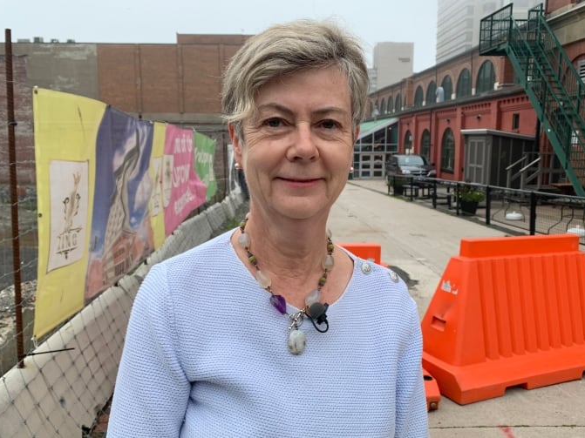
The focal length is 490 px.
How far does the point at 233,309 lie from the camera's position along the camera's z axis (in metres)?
1.31

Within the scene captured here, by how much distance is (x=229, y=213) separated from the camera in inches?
554

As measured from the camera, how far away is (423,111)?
32795mm

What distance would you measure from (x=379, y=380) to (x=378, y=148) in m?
38.9

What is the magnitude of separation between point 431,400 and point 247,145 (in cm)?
300

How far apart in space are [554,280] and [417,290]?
2.61m

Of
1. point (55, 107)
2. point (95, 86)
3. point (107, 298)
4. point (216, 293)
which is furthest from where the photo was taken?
point (95, 86)

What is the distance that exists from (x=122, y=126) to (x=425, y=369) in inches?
134

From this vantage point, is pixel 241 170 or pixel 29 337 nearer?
pixel 241 170

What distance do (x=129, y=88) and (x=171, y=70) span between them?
4030 millimetres

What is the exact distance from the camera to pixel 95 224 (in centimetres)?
372

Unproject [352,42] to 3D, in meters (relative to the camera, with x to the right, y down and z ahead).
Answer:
(0.17, -0.50, 1.38)

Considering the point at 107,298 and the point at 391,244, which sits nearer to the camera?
the point at 107,298

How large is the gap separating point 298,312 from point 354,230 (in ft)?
35.9

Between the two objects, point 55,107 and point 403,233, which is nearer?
point 55,107

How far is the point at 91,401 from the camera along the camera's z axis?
10.9 ft

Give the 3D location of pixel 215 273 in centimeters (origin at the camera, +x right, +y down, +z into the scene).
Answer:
(-21, 15, 136)

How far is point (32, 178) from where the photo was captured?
2136 cm

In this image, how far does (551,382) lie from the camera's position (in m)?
4.03

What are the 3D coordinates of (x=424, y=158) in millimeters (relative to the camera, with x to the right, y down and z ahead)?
(7358, -3361, 27370)

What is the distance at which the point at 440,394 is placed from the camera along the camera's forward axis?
3.87 meters

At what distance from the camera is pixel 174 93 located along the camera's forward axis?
44.1m

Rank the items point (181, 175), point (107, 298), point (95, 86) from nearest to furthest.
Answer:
point (107, 298) → point (181, 175) → point (95, 86)
